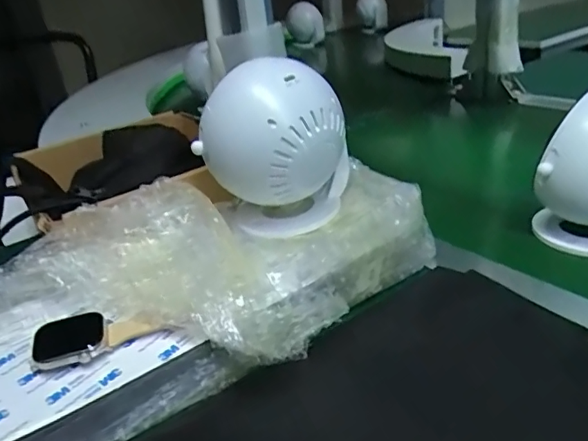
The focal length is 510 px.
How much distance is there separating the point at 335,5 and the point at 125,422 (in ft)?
6.377

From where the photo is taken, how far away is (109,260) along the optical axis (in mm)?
365

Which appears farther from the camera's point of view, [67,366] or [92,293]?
[92,293]

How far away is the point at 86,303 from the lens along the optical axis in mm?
342

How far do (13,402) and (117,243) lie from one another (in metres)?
0.126

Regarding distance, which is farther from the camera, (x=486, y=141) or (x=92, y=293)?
(x=486, y=141)

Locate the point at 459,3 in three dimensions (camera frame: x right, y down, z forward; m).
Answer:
(0.505, -0.662, 1.568)

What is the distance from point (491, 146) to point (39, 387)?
31.23 inches

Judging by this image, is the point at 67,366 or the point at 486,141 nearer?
the point at 67,366

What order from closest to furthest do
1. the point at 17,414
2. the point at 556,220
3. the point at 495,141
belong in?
the point at 17,414, the point at 556,220, the point at 495,141

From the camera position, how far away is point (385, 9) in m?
1.740

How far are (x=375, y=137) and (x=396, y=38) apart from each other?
0.430 metres

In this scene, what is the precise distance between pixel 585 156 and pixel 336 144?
0.184 metres

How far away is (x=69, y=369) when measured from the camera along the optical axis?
0.296 m

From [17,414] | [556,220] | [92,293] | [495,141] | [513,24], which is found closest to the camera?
[17,414]

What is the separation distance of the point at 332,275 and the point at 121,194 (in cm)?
17.4

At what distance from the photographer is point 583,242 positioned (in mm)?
433

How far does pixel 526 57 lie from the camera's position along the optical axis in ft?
4.080

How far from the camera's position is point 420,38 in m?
1.344

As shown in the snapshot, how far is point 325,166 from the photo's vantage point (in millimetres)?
372

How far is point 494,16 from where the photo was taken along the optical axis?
2.569 ft

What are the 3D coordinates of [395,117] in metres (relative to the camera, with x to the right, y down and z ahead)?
(0.319, -0.323, 1.623)

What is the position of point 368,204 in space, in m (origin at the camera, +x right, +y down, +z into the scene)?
(0.056, -0.012, 0.387)
